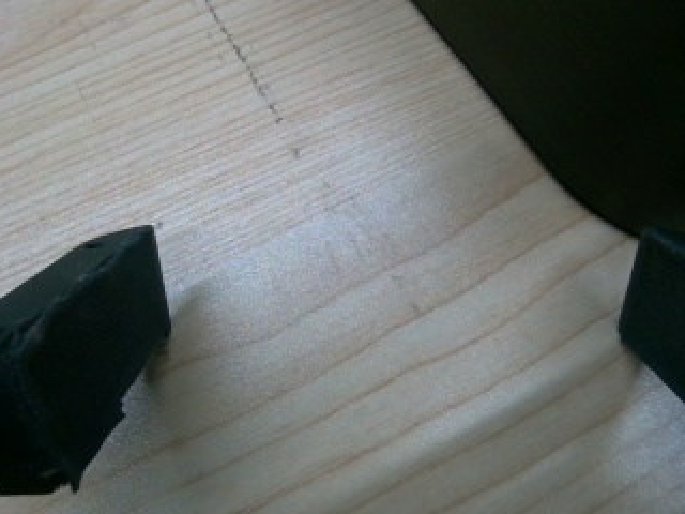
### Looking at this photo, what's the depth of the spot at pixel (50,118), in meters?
Looks like 0.118 meters.

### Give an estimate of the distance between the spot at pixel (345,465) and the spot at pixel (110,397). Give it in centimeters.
It comes to 4.4 centimeters.

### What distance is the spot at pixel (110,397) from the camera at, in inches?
The spot at pixel (110,397) sits about 2.6 inches away.

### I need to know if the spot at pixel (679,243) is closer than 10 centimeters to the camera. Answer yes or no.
yes

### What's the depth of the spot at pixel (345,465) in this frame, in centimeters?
Close to 8.7 centimeters.

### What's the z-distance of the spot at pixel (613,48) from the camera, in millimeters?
About 79 millimeters from the camera.

